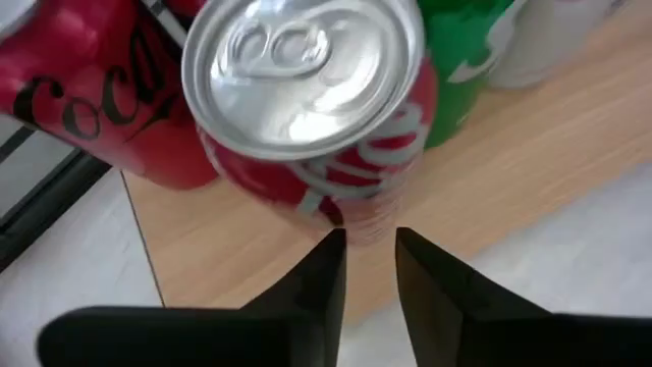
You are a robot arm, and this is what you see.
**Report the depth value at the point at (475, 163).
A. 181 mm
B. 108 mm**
A.

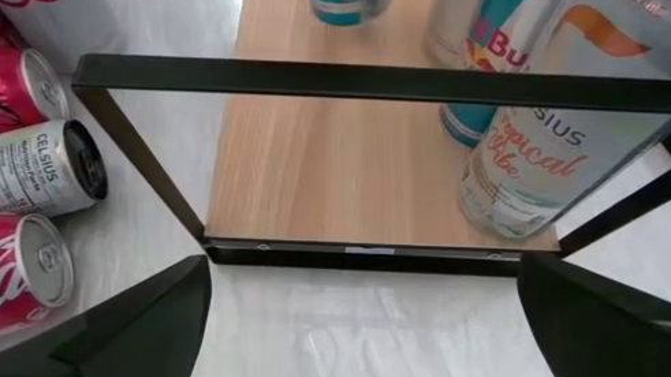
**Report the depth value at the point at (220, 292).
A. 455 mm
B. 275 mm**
B.

